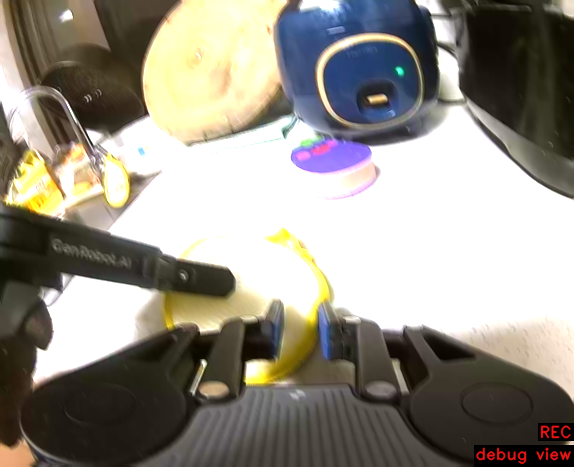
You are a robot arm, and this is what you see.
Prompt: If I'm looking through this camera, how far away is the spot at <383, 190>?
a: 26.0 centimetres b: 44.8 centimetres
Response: a

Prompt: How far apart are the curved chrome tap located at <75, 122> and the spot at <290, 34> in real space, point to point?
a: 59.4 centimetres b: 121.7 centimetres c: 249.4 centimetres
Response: a

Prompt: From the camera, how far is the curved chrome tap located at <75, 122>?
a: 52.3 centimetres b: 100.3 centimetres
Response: a

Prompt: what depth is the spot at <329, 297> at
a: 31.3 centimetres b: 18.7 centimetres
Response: b

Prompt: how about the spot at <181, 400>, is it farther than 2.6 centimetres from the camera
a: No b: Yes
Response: b

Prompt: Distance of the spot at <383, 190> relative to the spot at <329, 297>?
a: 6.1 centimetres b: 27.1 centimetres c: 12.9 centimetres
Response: c

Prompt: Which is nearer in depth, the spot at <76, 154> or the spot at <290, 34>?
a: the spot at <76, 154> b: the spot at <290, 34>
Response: b

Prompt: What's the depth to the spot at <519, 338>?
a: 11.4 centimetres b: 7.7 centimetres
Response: a

